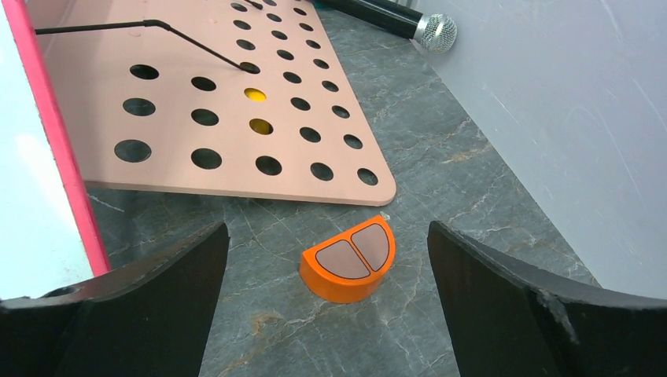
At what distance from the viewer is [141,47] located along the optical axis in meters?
0.275

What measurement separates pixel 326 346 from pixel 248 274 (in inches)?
2.76

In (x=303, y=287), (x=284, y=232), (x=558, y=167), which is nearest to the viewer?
(x=303, y=287)

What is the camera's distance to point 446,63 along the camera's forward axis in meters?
0.464

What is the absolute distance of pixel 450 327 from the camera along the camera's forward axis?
12.4 cm

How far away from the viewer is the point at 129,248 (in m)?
0.231

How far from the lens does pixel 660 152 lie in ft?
0.825

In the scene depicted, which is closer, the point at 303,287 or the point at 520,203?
the point at 303,287

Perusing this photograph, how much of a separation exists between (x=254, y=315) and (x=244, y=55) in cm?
24.5

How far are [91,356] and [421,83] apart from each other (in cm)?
41.2

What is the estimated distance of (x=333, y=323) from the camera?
22.0cm

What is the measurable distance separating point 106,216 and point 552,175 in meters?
0.392

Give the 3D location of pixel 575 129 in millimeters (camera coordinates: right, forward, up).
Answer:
(223, 308, 56)

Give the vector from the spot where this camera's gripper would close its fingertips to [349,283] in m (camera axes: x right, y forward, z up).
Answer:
(0.012, 0.056, -0.040)

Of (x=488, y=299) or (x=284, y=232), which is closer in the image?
(x=488, y=299)

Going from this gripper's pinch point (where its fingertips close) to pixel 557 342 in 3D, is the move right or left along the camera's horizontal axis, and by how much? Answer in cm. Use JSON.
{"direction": "right", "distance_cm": 4.3}

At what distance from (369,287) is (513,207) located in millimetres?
171

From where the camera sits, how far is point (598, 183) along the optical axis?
294 mm

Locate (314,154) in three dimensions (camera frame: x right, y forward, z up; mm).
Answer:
(-15, 276, 29)

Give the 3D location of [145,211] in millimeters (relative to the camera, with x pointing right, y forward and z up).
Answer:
(-139, 251, -16)

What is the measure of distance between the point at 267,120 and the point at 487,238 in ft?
0.675

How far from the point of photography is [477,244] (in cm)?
10.9

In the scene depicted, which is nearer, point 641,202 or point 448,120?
point 641,202

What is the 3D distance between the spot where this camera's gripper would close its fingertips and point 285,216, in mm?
121

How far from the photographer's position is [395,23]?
0.465 metres

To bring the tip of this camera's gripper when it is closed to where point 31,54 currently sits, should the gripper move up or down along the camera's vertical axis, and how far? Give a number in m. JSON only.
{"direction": "up", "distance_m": 0.069}

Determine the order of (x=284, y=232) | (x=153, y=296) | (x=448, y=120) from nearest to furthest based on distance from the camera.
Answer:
(x=153, y=296) < (x=284, y=232) < (x=448, y=120)
